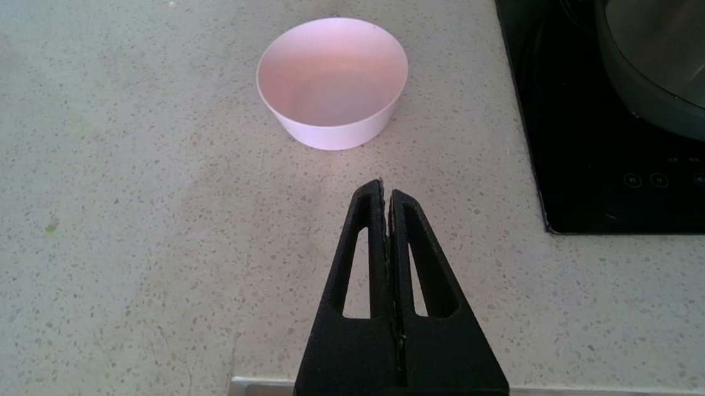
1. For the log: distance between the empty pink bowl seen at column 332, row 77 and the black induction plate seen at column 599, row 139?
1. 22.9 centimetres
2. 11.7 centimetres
1. 22.9 centimetres
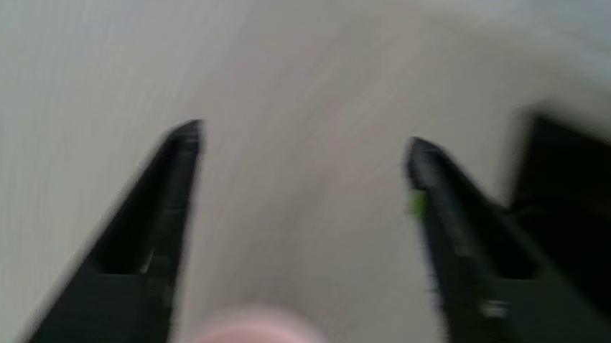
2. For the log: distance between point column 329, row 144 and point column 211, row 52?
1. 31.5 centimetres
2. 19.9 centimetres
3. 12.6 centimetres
3. 12.6 centimetres
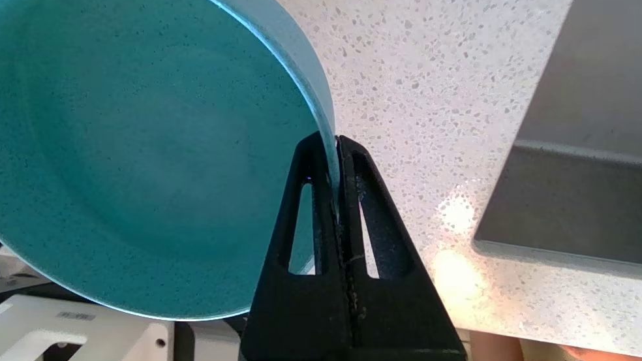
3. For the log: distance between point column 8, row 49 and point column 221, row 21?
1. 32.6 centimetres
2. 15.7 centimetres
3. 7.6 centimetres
3. 7.6 centimetres
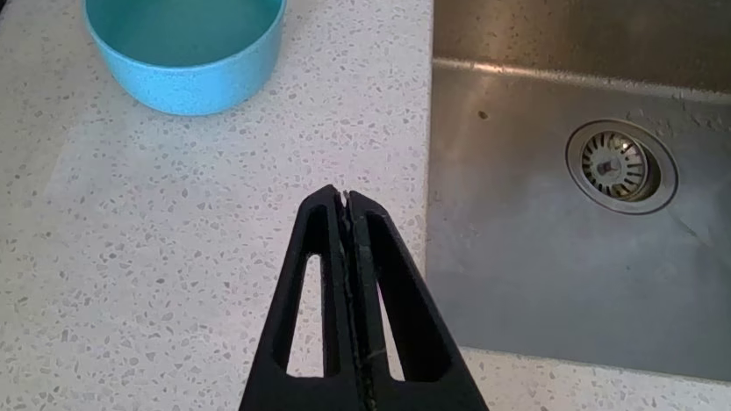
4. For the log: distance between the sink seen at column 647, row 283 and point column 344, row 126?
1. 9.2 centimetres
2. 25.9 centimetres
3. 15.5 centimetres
2. 25.9 centimetres
